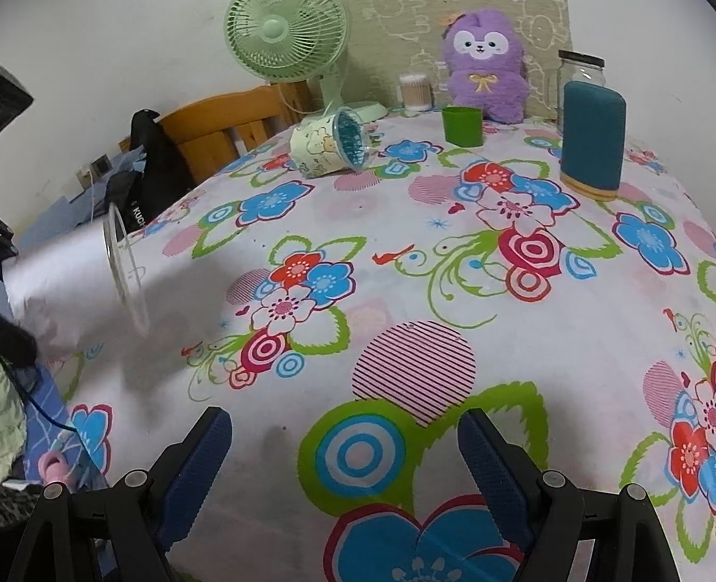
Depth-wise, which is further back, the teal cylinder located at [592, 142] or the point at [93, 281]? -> Comparing the point at [93, 281] and the teal cylinder located at [592, 142], the more distant object is the teal cylinder located at [592, 142].
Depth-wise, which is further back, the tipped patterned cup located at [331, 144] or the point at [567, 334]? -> Comparing the point at [567, 334] and the tipped patterned cup located at [331, 144], the more distant object is the tipped patterned cup located at [331, 144].
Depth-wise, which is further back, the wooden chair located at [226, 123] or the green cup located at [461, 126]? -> Comparing the green cup located at [461, 126] and the wooden chair located at [226, 123], the more distant object is the wooden chair.
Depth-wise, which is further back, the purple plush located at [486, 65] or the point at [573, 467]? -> Comparing the point at [573, 467] and the purple plush located at [486, 65], the more distant object is the purple plush located at [486, 65].
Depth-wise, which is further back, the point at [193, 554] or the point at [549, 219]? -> Comparing the point at [549, 219] and the point at [193, 554], the more distant object is the point at [549, 219].
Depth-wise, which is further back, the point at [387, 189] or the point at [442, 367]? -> Comparing the point at [442, 367] and the point at [387, 189], the more distant object is the point at [387, 189].
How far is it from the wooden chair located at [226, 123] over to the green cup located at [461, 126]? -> distance from the wooden chair located at [226, 123] to the green cup located at [461, 126] is roughly 69.2 cm
